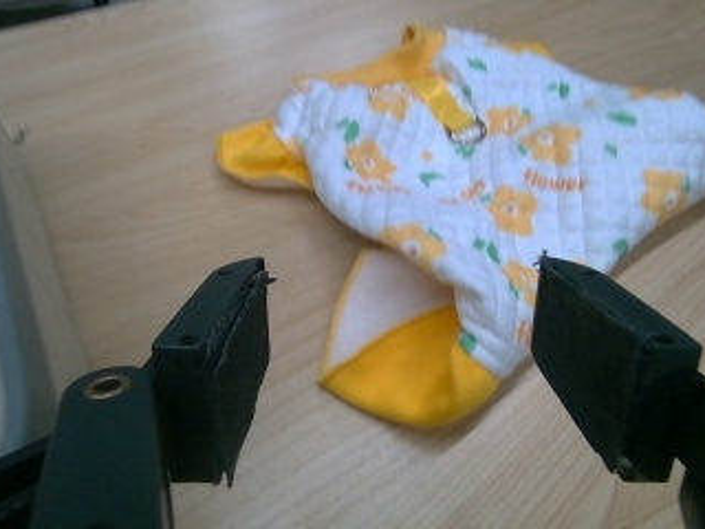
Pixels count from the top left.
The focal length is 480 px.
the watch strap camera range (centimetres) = Can't see any watch strap.
the garment near (501, 166) z distance from camera (centimetres) = 24.1
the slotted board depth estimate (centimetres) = Not found.
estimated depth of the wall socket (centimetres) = Can't see any wall socket.
